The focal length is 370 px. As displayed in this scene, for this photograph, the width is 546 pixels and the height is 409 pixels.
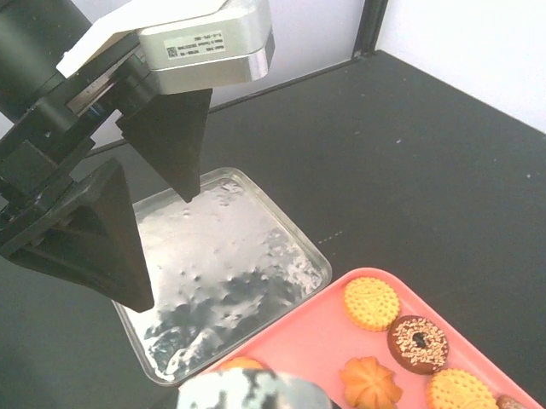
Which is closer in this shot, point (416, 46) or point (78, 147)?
point (78, 147)

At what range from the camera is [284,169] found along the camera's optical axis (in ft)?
1.48

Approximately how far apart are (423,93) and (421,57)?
11.1 centimetres

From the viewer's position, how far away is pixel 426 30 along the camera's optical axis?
25.15 inches

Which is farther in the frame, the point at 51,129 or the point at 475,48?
the point at 475,48

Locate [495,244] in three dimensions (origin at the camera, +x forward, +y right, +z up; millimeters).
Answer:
(395, 224, -41)

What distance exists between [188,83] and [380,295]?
0.851 feet

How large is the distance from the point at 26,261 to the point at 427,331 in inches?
11.24

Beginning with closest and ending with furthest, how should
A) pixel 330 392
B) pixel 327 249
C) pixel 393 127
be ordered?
pixel 330 392 → pixel 327 249 → pixel 393 127

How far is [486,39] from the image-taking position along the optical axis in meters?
0.57

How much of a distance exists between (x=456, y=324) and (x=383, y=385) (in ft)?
0.32

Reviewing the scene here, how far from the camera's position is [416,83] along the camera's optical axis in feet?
2.03

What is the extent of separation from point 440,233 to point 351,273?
4.91 inches

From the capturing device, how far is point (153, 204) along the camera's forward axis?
0.39 meters

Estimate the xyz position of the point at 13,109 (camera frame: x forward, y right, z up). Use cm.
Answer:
(13.1, -9.9, 3.6)

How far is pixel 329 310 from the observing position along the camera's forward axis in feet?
1.07

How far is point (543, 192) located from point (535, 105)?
17.7 cm

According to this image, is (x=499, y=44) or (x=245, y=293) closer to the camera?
(x=245, y=293)

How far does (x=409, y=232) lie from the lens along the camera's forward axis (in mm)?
397

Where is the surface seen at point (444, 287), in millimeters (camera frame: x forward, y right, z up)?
(355, 157, -77)

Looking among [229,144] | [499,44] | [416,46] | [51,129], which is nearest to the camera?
[51,129]

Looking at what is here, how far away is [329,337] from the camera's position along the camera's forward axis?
0.31m

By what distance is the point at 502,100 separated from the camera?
0.59 meters
